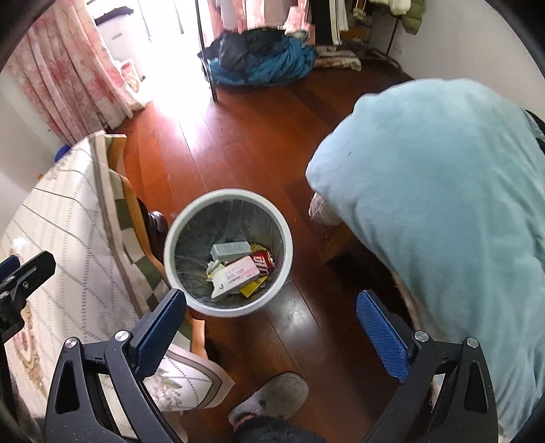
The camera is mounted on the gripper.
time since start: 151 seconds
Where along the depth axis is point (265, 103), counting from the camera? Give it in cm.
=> 90.7
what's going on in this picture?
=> a gripper is held above a round bin with a few small packages in it, on a dark wooden floor in a room with patterned fabric on one side and a big puffy piece of fabric on the other.
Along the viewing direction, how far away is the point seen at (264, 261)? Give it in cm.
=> 46.4
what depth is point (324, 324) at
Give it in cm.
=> 56.3
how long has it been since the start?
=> 151 seconds
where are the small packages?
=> inside the round bin
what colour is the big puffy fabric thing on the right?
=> it's light blue.
